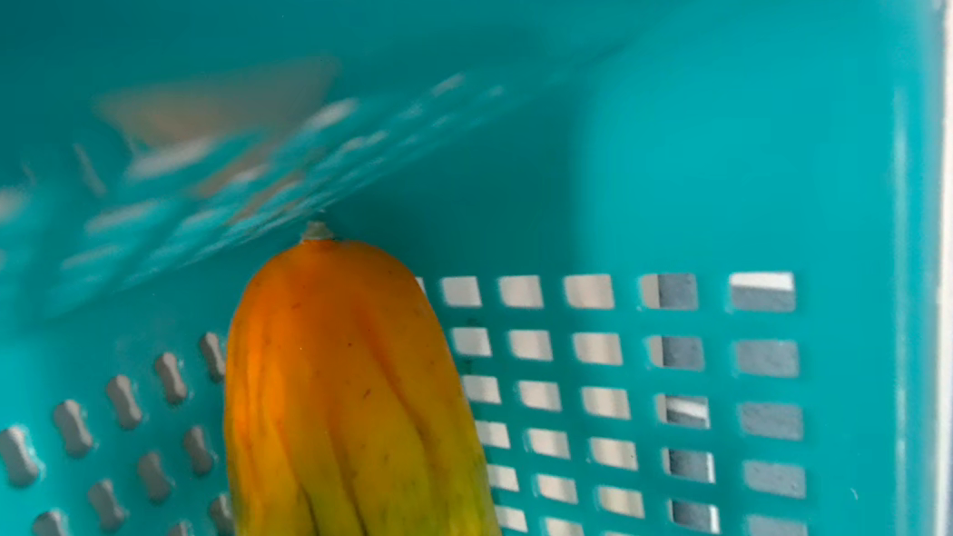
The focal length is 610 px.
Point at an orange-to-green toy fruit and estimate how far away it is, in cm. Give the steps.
Pixel: (357, 471)
Edge pixels: (238, 534), (486, 479)
Size in the image = sqrt((486 - 238)^2 + (534 - 479)^2) = 254 px
Physical size ≈ 4.5 cm
Depth = focal length * physical size / size in the image = 610 * 4.5 / 254 = 10.8 cm
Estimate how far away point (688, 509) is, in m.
0.114
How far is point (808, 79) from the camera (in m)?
0.076
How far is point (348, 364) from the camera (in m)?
0.101
